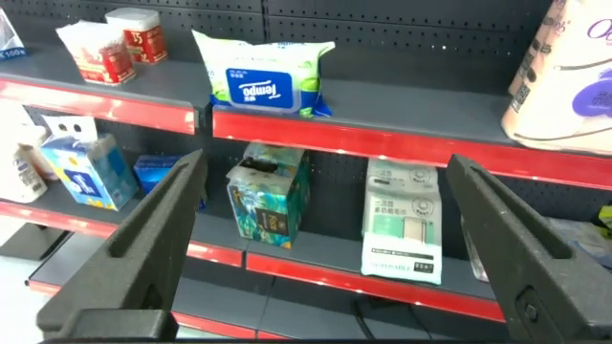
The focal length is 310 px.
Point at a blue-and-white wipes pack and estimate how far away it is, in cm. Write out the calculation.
Position in the image: (262, 75)
Edges: (258, 110), (263, 44)
Apparent span = sqrt((263 - 258)^2 + (110 - 44)^2) = 66 px
Actual span: about 9.0 cm
Depth = focal length * actual span / apparent span = 310 * 9.0 / 66 = 42.3 cm
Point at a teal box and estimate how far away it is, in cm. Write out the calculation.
Position in the image: (88, 163)
Edges: (72, 136), (119, 208)
Apparent span = sqrt((119 - 72)^2 + (208 - 136)^2) = 86 px
Actual span: about 20.5 cm
Depth = focal length * actual span / apparent span = 310 * 20.5 / 86 = 73.9 cm
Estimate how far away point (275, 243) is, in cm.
74.9
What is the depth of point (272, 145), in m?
0.733
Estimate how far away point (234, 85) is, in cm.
43.6
